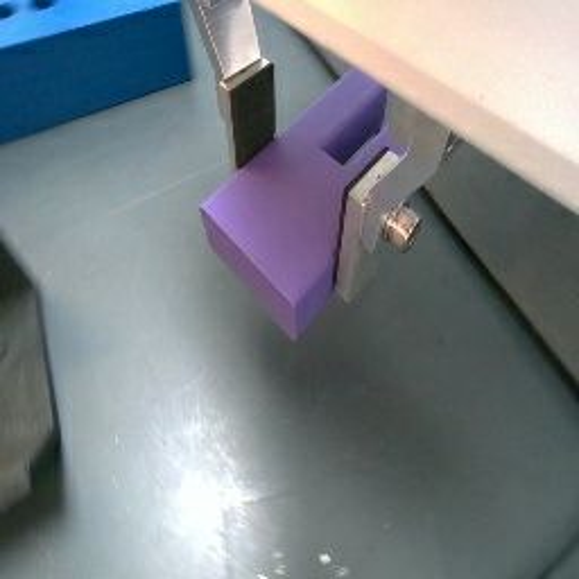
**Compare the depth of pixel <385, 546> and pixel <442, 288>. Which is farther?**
Pixel <442, 288>.

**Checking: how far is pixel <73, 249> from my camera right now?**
22.5 centimeters.

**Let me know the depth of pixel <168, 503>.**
16.5 centimeters.

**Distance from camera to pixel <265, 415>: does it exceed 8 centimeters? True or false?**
True.

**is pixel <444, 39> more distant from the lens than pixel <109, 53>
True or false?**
False.

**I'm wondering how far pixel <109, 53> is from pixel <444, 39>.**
27.2 centimeters.

